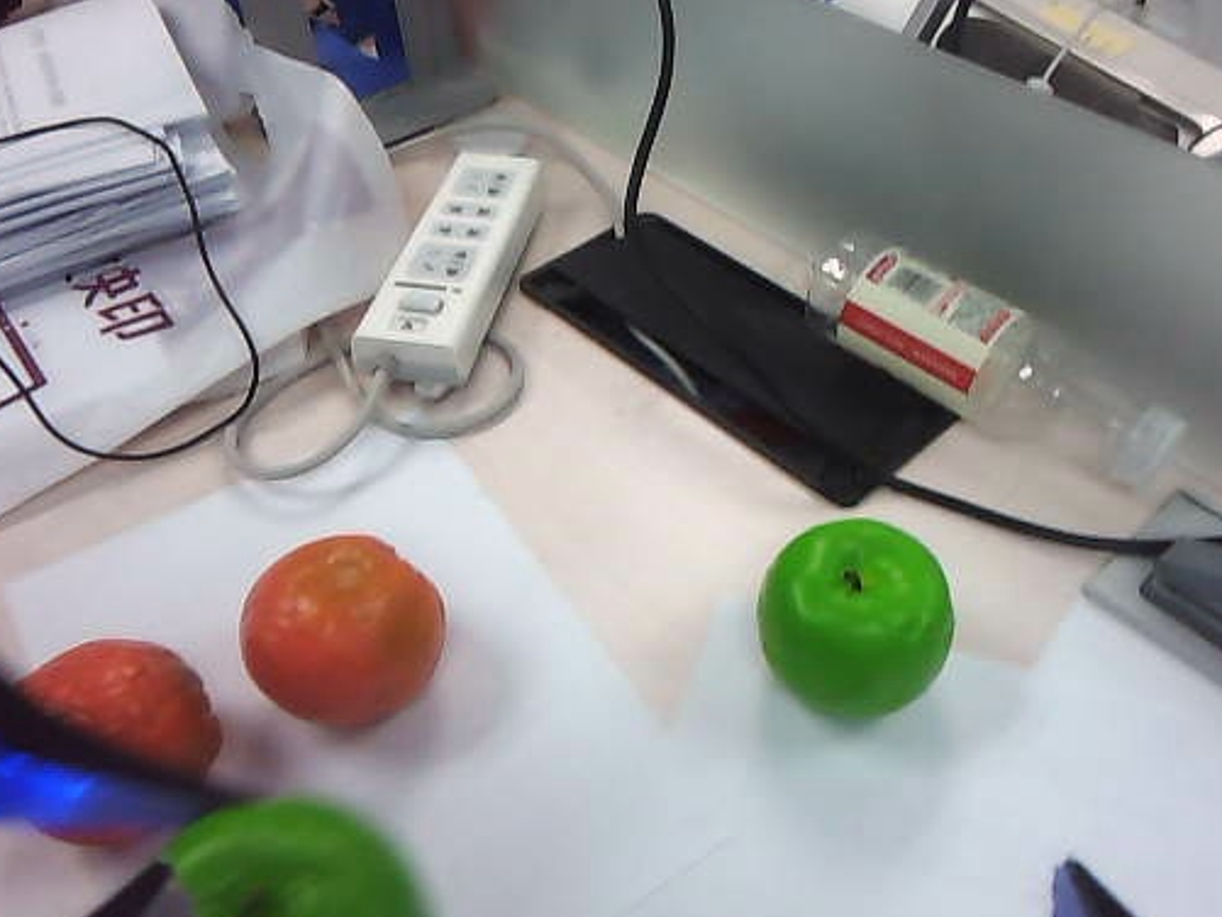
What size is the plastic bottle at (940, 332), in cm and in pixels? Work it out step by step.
True span ≈ 20.7 cm
Edge pixels: (819, 259), (1159, 465)
Span in the image = √((1159 - 819)² + (465 - 259)²) = 398 px
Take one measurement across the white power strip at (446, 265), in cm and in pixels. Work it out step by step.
True span ≈ 6.0 cm
Edge pixels: (406, 247), (502, 290)
Span in the image = √((502 - 406)² + (290 - 247)²) = 105 px
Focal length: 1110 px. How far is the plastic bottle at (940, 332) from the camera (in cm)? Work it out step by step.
Distance from the camera = focal length · true span / span in the image = 1110 · 20.7 / 398 = 57.7 cm
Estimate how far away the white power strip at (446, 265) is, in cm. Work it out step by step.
Distance from the camera = focal length · true span / span in the image = 1110 · 6.0 / 105 = 63.4 cm
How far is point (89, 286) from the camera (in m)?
0.624
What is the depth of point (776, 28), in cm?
62.0
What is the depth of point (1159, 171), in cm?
50.3
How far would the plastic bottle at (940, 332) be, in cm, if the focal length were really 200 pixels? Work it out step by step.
Distance from the camera = focal length · true span / span in the image = 200 · 20.7 / 398 = 10.4 cm
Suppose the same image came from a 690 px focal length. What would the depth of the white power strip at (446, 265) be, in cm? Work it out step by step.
Distance from the camera = focal length · true span / span in the image = 690 · 6.0 / 105 = 39.4 cm
